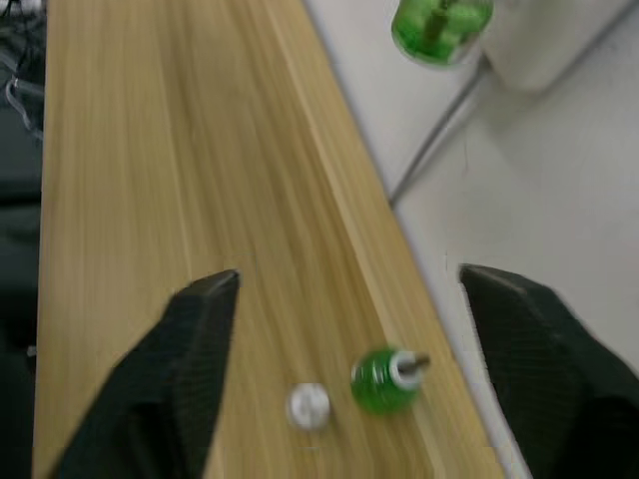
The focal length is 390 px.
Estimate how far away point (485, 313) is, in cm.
9.3
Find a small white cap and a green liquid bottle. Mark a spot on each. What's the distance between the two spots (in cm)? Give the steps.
Small white cap: at (310, 403), depth ~ 24.2 cm
Green liquid bottle: at (386, 378), depth ~ 22.9 cm
Difference across the image ~ 5.0 cm
Depth difference = 24.2 - 22.9 = 1.3 cm
Total distance = sqrt(difference across the image**2 + depth difference**2) = sqrt(5.0**2 + 1.3**2) = 5.2 cm
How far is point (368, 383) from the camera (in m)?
0.242
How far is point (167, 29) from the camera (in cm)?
41.5
